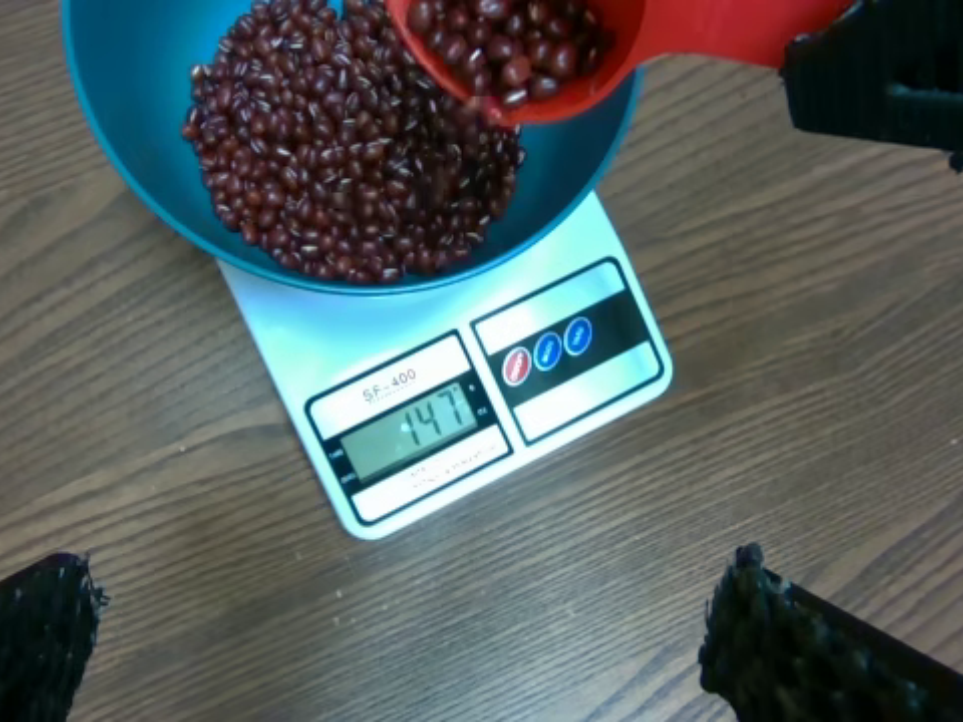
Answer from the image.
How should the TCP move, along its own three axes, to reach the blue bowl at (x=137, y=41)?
left 89 millimetres; up 74 millimetres; forward 164 millimetres
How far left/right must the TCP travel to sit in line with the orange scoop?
right 60 millimetres
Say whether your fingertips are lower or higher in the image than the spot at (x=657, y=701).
higher
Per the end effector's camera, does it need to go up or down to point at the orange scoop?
up
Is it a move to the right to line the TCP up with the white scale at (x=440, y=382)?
yes
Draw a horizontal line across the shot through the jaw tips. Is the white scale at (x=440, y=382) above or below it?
above
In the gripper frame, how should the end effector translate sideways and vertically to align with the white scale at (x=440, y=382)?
right 11 millimetres; down 49 millimetres
